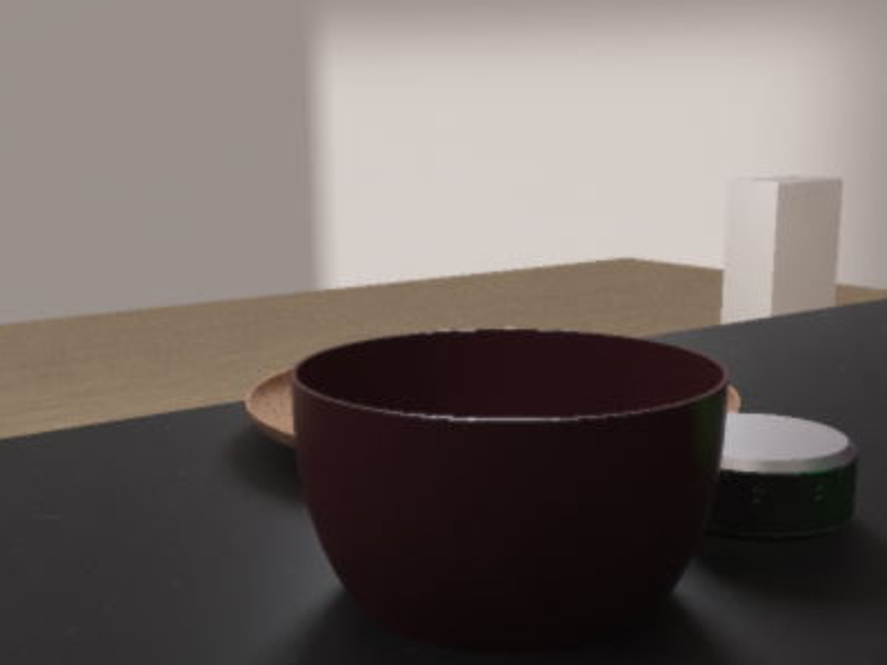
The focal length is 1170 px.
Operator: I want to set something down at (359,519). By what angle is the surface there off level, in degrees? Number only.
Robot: 80
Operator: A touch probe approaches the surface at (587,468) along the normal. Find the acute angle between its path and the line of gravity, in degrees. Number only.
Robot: 88
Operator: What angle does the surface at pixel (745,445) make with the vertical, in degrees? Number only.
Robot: 90
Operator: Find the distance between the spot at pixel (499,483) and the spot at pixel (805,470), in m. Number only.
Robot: 0.178
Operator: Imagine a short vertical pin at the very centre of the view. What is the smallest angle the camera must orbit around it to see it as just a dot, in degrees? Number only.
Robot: 80
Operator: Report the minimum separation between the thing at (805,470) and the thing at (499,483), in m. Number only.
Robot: 0.025
